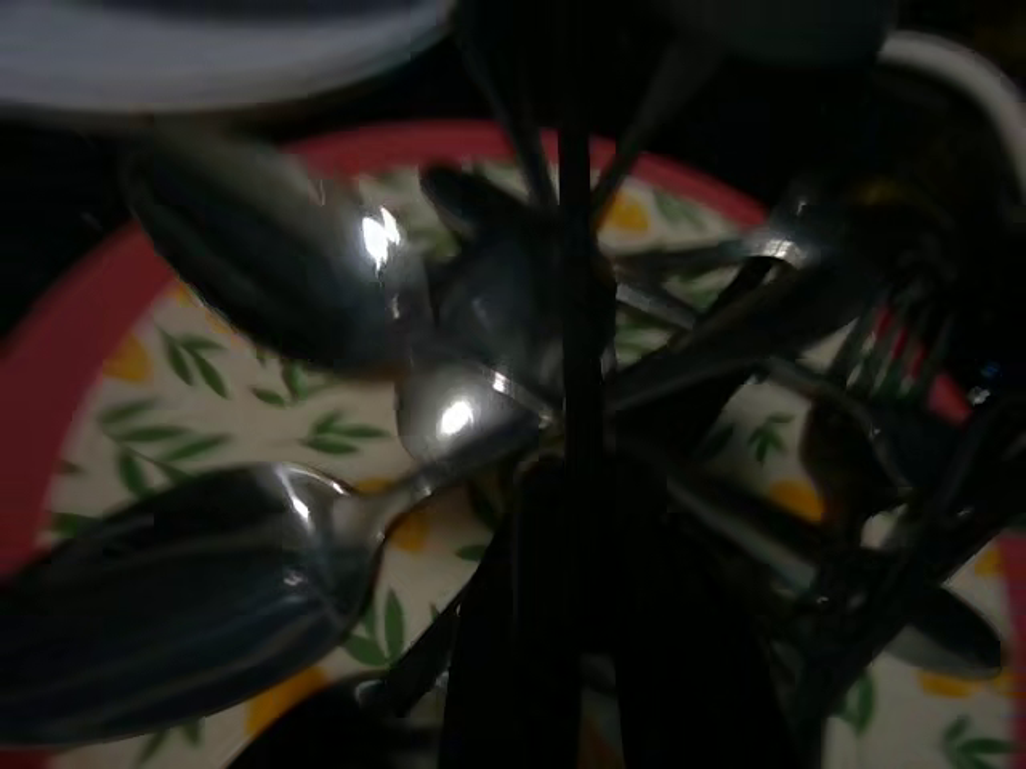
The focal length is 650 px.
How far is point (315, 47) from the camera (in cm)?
19.0
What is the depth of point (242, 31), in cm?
18.7
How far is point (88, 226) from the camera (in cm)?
16.4
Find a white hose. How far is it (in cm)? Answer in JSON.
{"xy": [946, 68], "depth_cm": 27.1}
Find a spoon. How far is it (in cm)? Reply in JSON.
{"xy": [197, 596], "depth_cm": 10.5}
